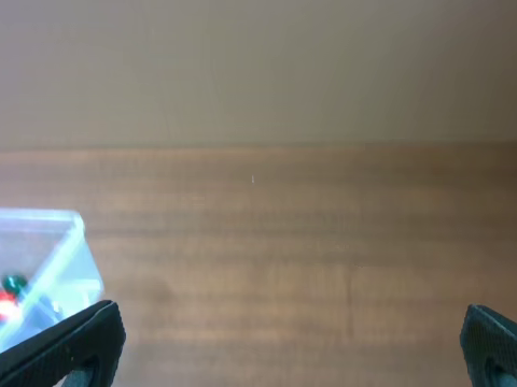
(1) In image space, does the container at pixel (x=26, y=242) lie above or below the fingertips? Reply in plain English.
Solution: The container at pixel (x=26, y=242) appears above the fingertips in the image.
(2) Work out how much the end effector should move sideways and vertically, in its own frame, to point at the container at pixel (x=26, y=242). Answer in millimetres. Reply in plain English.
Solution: It's 289mm left and 134mm down in the gripper's frame.
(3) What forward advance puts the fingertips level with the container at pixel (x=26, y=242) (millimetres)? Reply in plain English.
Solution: Roughly 244mm ahead of the tips.
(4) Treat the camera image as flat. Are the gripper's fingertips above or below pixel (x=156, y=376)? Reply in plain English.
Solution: In the camera image, the gripper's fingertips are above pixel (x=156, y=376).
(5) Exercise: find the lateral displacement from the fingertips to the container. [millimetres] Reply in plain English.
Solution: Should be 289mm left.
